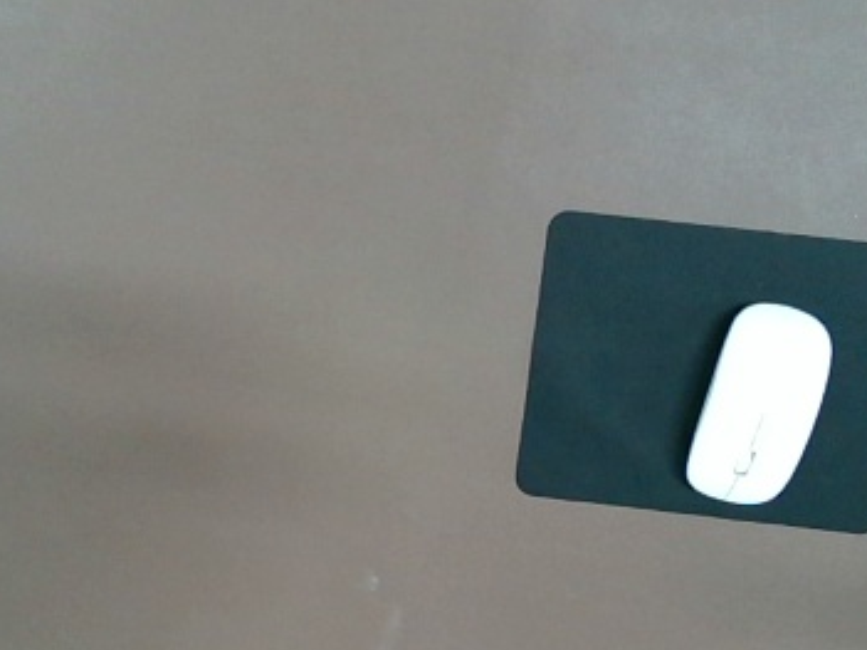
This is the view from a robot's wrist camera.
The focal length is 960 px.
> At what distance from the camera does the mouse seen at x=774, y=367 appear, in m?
Close to 0.506 m.
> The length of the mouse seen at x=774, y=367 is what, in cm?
My estimate is 11.1 cm.
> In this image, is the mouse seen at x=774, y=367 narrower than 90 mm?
yes
